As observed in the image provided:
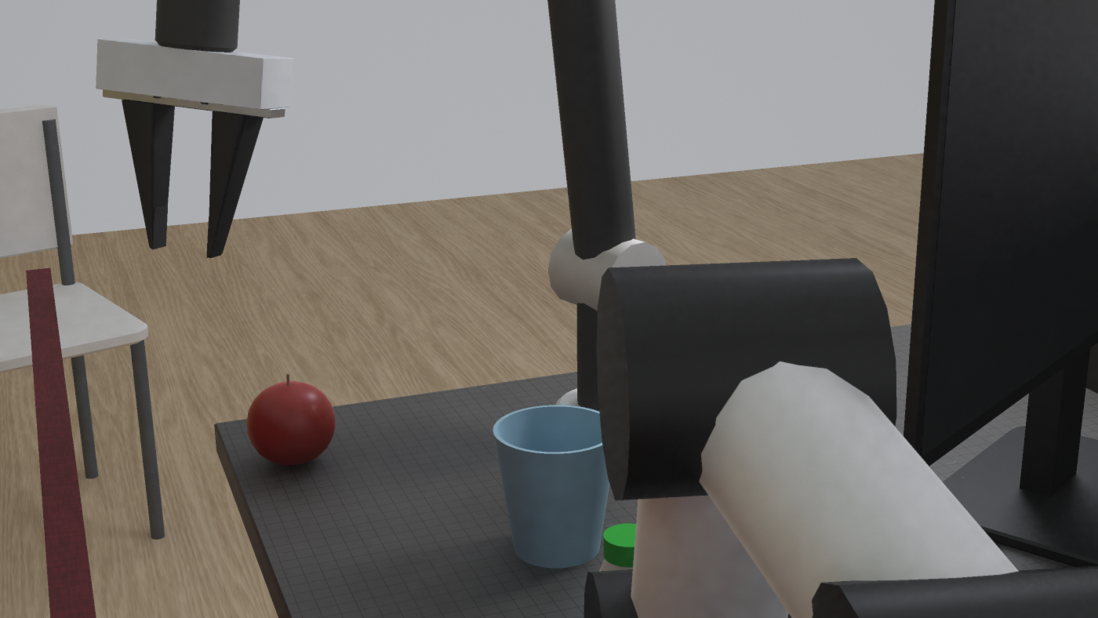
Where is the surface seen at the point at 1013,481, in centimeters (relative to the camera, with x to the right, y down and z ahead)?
(37.3, 13.8, 113.2)

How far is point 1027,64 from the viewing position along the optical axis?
87.4 centimetres

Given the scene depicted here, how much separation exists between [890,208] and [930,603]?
5.222 m

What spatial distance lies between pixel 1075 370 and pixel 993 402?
18.9 cm

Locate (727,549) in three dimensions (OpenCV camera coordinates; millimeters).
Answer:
(79, 107, 627)

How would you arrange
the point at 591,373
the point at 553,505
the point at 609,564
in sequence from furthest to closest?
the point at 591,373
the point at 553,505
the point at 609,564

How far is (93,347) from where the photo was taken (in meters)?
2.723

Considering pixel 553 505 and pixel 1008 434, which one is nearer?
pixel 553 505

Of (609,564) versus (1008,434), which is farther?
(1008,434)

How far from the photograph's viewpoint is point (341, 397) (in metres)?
3.667

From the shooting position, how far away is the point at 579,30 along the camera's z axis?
109.7 centimetres

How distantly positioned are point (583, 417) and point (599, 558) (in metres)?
0.105

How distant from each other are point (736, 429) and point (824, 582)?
0.249ft

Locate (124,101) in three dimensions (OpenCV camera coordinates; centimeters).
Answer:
(-27.8, -13.6, 92.2)

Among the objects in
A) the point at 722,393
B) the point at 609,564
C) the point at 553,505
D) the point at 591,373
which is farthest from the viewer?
the point at 591,373

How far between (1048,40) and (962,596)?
1.733ft

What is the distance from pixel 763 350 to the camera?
57.3 cm

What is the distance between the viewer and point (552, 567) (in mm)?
1023

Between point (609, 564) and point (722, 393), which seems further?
point (609, 564)

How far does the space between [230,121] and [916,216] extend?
15.651ft

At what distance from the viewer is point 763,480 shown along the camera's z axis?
0.544 m

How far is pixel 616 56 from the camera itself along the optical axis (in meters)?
1.118

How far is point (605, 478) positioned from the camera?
3.323ft
